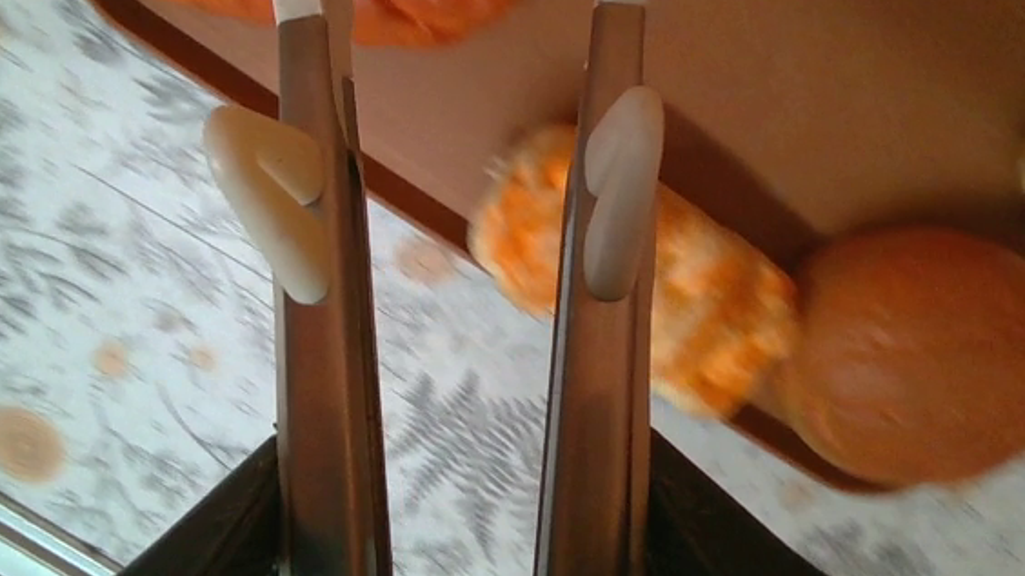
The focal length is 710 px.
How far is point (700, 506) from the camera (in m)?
0.07
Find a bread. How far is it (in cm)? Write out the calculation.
Position in the image: (902, 384)
Opposite edges: (900, 229), (900, 486)
Size in the image = 486 - 229 = 257 px
Real size ~ 8.7 cm
Distance from the camera = focal length * real size / size in the image = 710 * 8.7 / 257 = 24.0 cm
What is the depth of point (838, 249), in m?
0.24
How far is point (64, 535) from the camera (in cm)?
33.3
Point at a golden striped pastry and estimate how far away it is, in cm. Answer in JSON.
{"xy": [724, 302], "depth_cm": 21.9}
